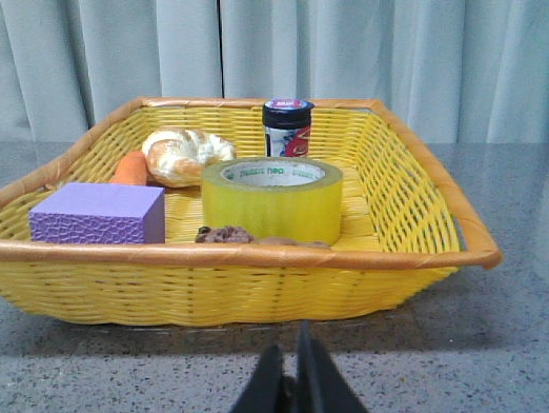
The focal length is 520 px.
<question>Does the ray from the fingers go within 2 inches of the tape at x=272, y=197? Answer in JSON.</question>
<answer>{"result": true}</answer>
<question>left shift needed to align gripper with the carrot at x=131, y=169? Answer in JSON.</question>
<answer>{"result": true}</answer>
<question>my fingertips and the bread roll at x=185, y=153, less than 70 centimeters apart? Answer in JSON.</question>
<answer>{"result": true}</answer>
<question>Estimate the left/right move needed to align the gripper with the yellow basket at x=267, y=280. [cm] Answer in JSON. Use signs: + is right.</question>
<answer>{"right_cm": -1.3}</answer>
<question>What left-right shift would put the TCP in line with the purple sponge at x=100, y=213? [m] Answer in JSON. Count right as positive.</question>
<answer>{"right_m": -0.104}</answer>
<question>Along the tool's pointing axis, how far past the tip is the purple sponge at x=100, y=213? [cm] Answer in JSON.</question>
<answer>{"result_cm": 16.9}</answer>
